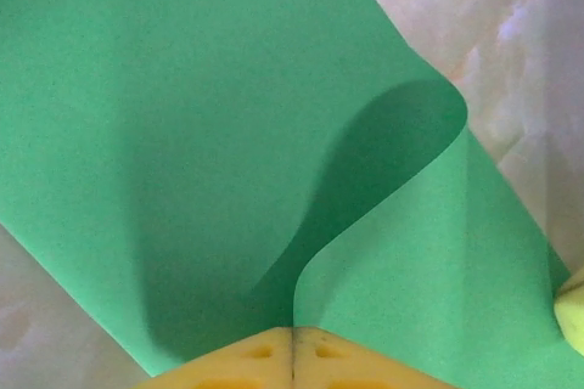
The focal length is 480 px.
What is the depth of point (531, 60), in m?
0.143
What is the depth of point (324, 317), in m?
0.107
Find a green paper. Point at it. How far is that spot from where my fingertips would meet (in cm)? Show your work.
Where the fingertips would meet: at (293, 323), depth ≈ 9.5 cm
Green paper: at (157, 73), depth ≈ 10.0 cm
Forward = object depth − fingertip depth = 10.0 − 9.5 = 0.5 cm
Right of the fingertips ≈ -2.8 cm
Down from the fingertips ≈ -5.1 cm
Straight-line distance = √(forward² + right² + down²) = √(0.5² + (-2.8)² + (-5.1)²) = 5.8 cm
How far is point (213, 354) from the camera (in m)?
0.079
